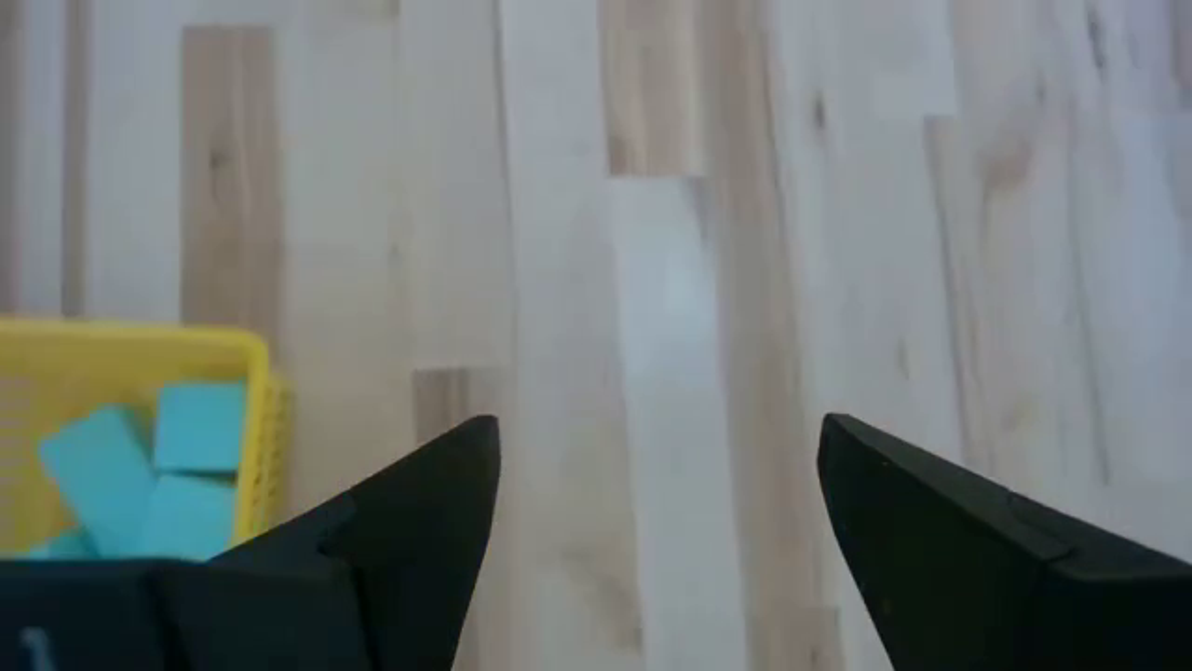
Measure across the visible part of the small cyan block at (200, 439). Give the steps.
True size ≈ 3.1 cm
Edge pixels: (200, 383), (200, 472)
Size in the image = 472 - 383 = 89 px
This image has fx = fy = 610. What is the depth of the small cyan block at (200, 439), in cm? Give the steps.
Distance from the camera = focal length · true size / size in the image = 610 · 3.1 / 89 = 21.2 cm
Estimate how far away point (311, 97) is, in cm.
25.7
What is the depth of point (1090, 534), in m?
0.065
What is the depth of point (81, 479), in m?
0.218
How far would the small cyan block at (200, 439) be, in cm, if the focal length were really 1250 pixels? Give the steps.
Distance from the camera = focal length · true size / size in the image = 1250 · 3.1 / 89 = 43.5 cm
